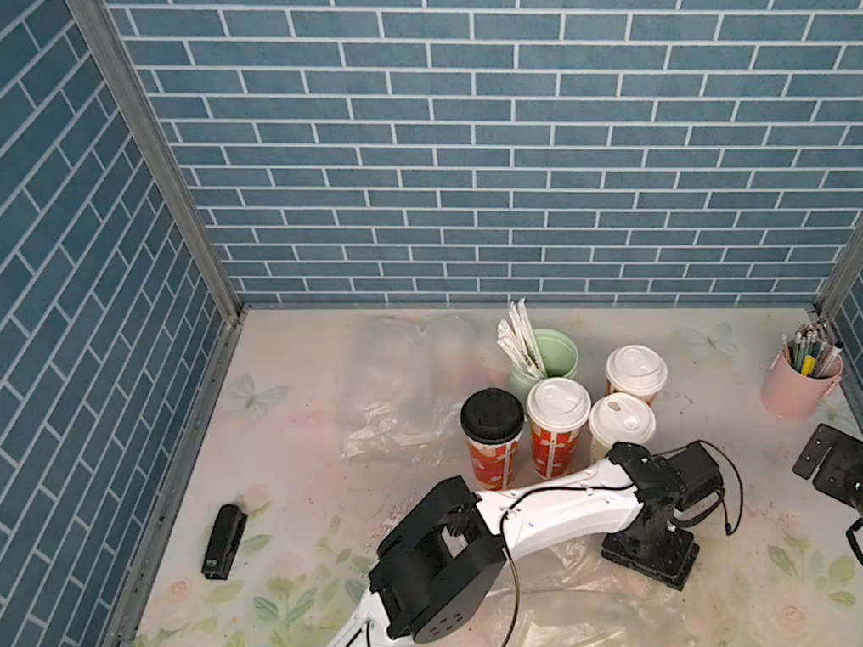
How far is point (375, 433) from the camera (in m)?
1.020
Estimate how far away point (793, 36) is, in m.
0.873
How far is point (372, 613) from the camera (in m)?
0.579
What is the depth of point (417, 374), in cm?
109.9
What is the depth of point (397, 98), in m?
0.944
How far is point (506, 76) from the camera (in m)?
0.917
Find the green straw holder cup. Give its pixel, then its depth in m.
(558, 350), 1.005 m
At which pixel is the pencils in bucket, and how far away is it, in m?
(815, 351), 0.965 m
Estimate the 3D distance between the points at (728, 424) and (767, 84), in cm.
53.6
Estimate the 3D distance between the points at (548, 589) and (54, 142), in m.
0.860
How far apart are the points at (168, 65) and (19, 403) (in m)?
0.514
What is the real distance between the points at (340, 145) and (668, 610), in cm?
85.7
